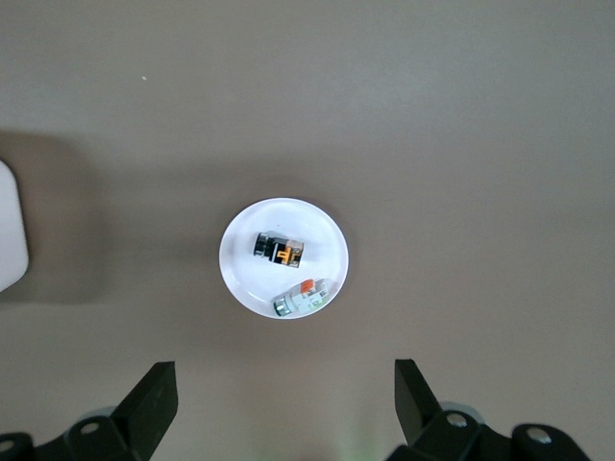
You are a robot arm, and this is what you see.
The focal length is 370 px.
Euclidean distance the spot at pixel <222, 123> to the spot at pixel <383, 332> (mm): 394
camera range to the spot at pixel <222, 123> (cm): 50.0
